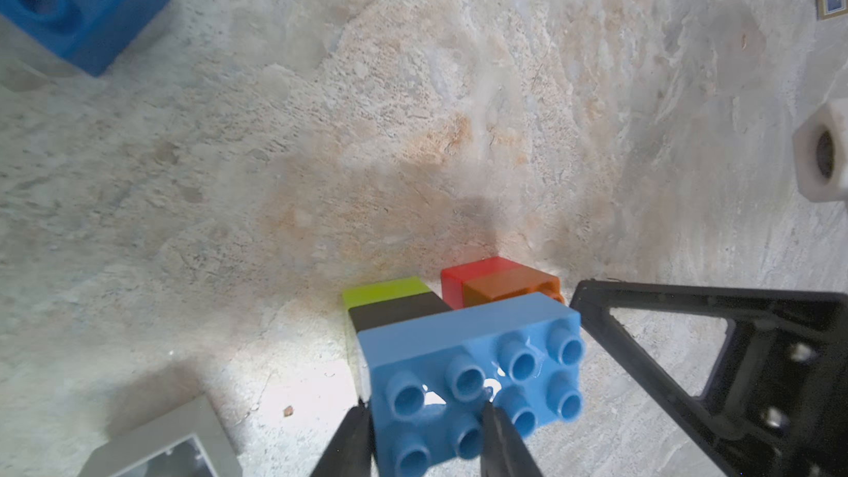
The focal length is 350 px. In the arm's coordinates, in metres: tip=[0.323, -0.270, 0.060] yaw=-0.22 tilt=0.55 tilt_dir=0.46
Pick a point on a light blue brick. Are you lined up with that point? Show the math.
Light blue brick: at (469, 338)
Where the gripper would land: (430, 421)
Error right in the picture ~ 0.005 m
Error up in the picture ~ 0.026 m
Picture right, in the arm's axes = (cos(yaw), sin(yaw)) = (cos(-0.22), sin(-0.22)) = (0.976, -0.218)
Picture up, in the arm's axes = (-sin(yaw), cos(yaw)) = (0.218, 0.976)
Move = error right * picture right + error up * picture up = 0.005 * (0.976, -0.218) + 0.026 * (0.218, 0.976) = (0.011, 0.024) m
Goal = tip + move = (0.323, -0.270) + (0.011, 0.024) = (0.334, -0.246) m
Length of the move = sqrt(0.011**2 + 0.024**2) = 0.026 m
Lined up (within 0.02 m)? 0.026 >= 0.02, so no
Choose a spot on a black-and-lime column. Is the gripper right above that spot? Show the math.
Black-and-lime column: at (394, 307)
Where the gripper would land: (430, 421)
Error right in the picture ~ -0.002 m
Error up in the picture ~ 0.023 m
Picture right, in the arm's axes = (cos(yaw), sin(yaw)) = (cos(-0.22), sin(-0.22)) = (0.976, -0.218)
Picture up, in the arm's axes = (-sin(yaw), cos(yaw)) = (0.218, 0.976)
Move = error right * picture right + error up * picture up = -0.002 * (0.976, -0.218) + 0.023 * (0.218, 0.976) = (0.003, 0.023) m
Goal = tip + move = (0.323, -0.270) + (0.003, 0.023) = (0.326, -0.247) m
Length of the move = sqrt(0.003**2 + 0.023**2) = 0.023 m
Lined up (within 0.02 m)? 0.023 >= 0.02, so no
